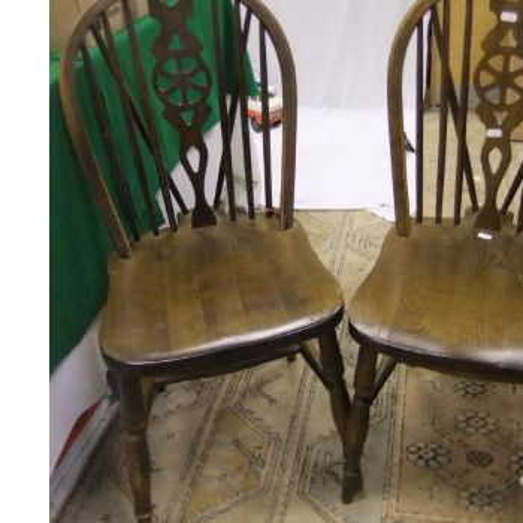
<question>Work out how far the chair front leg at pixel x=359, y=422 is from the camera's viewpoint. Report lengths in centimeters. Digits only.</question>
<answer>173.7</answer>
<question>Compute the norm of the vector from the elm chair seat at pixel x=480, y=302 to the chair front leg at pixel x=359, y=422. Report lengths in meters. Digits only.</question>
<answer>0.302</answer>
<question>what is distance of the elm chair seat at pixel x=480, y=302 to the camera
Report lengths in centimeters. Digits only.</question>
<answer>166.4</answer>
